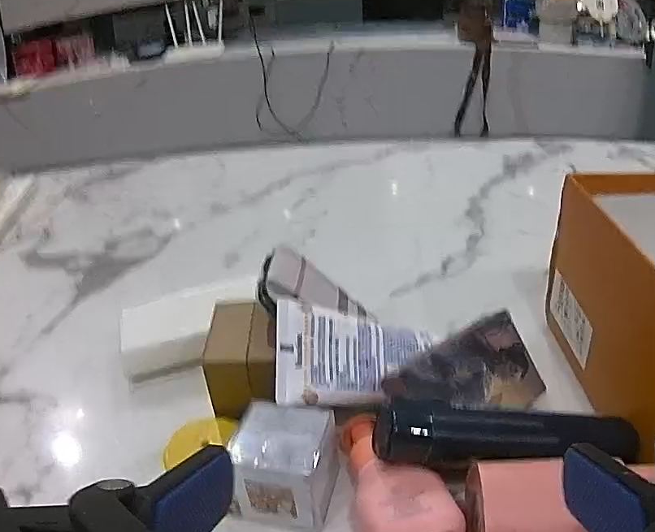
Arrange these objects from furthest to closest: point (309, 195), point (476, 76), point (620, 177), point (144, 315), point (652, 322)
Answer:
point (476, 76)
point (309, 195)
point (144, 315)
point (620, 177)
point (652, 322)

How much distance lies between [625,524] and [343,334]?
9.34 inches

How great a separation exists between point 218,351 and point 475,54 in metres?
1.688

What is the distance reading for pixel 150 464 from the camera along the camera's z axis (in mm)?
335

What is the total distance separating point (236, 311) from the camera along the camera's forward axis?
0.360 metres

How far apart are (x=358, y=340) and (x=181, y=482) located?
0.221 metres

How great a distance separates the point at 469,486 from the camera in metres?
0.261

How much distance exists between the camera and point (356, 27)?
199.5 centimetres

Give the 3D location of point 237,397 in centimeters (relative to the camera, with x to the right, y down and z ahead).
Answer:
(-5.1, 7.3, 33.3)

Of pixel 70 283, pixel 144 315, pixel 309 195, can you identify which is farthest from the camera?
pixel 309 195

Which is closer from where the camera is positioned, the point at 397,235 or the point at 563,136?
the point at 397,235

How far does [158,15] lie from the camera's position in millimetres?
1928

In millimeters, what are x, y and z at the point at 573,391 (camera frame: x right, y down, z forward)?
(155, 79, 356)

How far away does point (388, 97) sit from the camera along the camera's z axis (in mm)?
1851

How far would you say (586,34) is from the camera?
1.823 metres

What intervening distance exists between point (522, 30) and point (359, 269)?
1.756 meters

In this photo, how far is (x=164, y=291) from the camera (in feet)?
1.619

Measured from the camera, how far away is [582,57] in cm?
175.3

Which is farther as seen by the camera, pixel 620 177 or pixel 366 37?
pixel 366 37

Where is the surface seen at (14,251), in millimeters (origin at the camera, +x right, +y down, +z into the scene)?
(-334, -20, 585)

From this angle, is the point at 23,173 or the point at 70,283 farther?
the point at 23,173

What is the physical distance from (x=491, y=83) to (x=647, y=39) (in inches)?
24.81

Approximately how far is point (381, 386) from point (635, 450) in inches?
5.62
